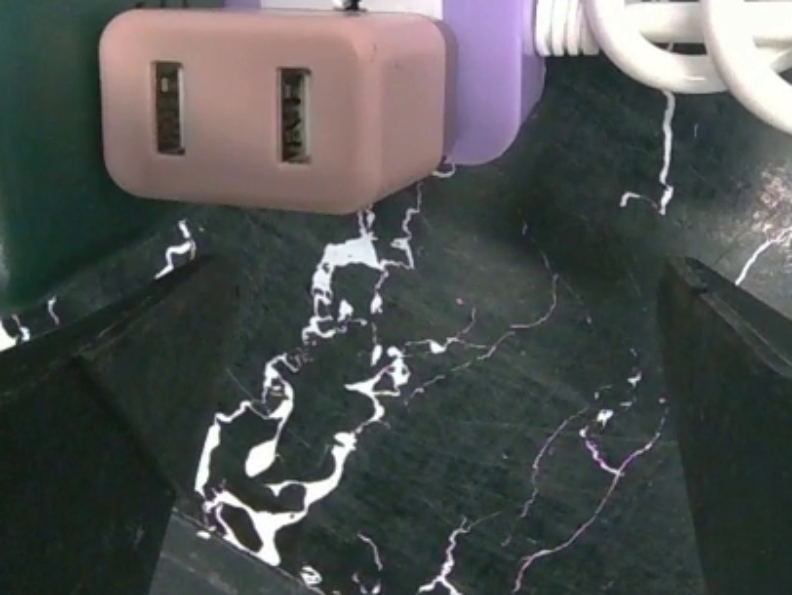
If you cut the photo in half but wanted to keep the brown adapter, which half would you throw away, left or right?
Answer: right
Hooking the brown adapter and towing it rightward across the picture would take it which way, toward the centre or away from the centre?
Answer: toward the centre
